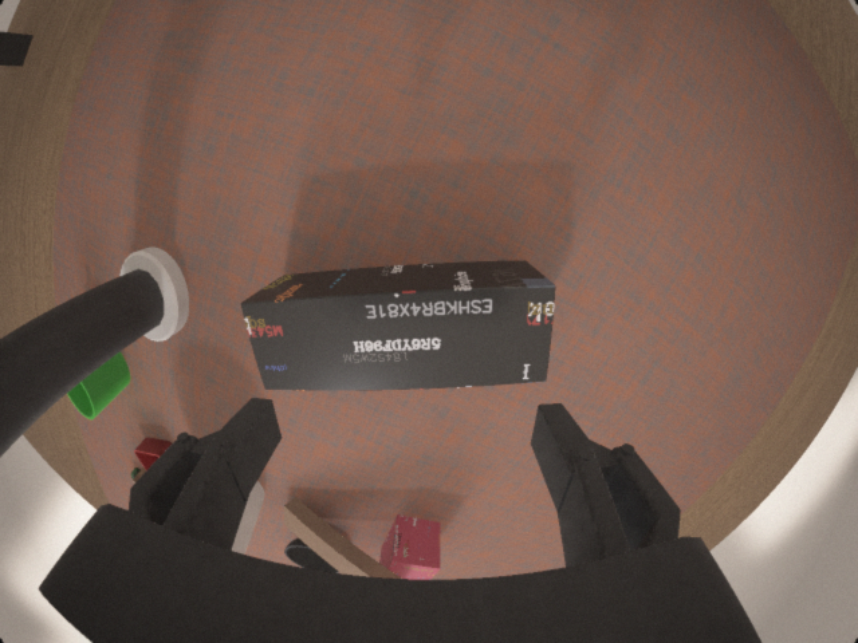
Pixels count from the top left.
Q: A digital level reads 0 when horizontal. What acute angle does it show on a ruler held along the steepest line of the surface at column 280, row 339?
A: about 0°
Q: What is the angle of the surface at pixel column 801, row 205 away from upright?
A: about 90°
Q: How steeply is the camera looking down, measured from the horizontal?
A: about 68°
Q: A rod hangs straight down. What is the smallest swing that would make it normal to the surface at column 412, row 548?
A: about 90°
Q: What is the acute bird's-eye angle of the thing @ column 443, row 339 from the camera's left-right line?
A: about 3°
